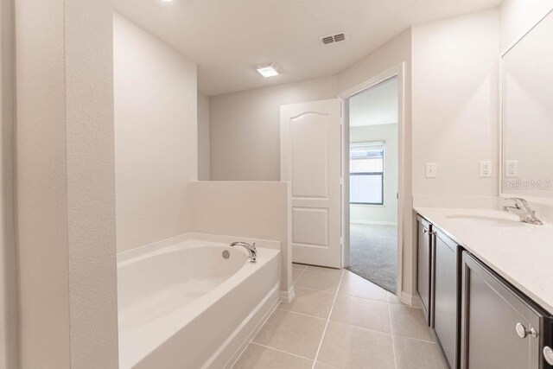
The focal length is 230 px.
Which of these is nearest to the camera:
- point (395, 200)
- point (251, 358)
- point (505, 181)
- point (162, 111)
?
point (251, 358)

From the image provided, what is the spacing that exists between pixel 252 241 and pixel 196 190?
83 cm

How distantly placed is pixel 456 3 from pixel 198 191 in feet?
8.82

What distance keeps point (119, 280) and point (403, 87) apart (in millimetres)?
2759

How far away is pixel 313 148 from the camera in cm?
295

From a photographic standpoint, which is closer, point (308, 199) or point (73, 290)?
point (73, 290)

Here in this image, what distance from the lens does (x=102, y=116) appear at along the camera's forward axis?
0.66 m

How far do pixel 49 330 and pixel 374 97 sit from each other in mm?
4319

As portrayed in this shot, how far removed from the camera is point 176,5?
1768 mm

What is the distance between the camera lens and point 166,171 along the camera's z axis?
7.45 ft

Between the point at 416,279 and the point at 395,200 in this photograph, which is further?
the point at 395,200

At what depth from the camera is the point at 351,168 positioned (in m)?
6.12

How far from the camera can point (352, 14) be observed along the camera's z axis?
1868mm

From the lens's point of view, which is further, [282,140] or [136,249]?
[282,140]

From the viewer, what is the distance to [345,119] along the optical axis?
2.95 meters

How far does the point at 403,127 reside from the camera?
6.76 ft

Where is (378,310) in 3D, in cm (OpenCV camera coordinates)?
(86, 106, 196)

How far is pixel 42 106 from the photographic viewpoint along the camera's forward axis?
1.99 ft

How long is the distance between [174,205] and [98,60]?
6.14 ft

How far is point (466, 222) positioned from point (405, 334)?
0.89 metres

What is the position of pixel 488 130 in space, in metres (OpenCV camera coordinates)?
(1.65, -0.42, 1.83)

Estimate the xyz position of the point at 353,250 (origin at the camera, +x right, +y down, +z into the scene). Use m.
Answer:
(1.24, 1.05, 3.76)

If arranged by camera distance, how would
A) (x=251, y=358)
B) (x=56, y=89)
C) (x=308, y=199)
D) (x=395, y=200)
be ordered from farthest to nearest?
1. (x=395, y=200)
2. (x=308, y=199)
3. (x=251, y=358)
4. (x=56, y=89)
